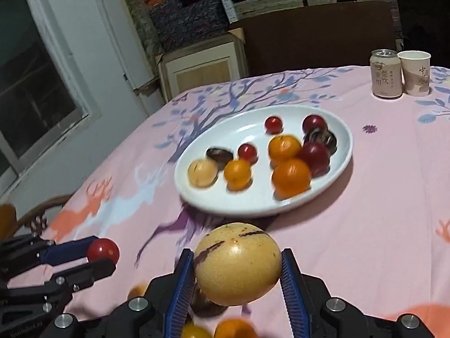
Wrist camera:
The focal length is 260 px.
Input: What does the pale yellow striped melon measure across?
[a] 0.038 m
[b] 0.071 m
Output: [a]
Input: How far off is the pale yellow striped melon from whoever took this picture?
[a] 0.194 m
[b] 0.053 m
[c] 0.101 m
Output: [c]
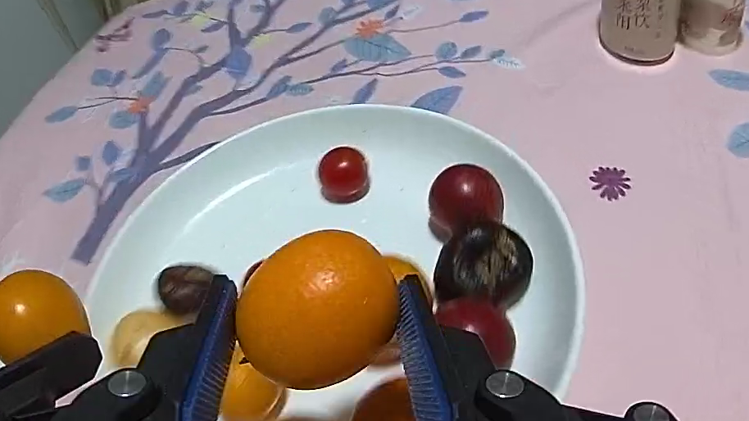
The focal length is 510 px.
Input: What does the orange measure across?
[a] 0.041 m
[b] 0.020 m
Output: [a]
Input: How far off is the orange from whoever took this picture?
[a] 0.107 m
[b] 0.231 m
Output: [a]
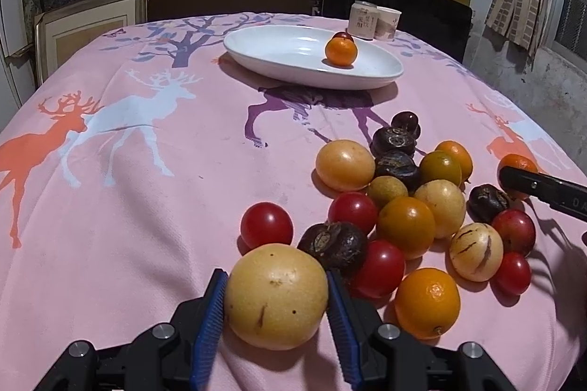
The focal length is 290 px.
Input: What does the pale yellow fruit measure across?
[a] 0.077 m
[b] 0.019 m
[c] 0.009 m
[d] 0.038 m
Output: [d]
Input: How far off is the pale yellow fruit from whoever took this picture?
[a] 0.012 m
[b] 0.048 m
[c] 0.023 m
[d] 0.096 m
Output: [d]
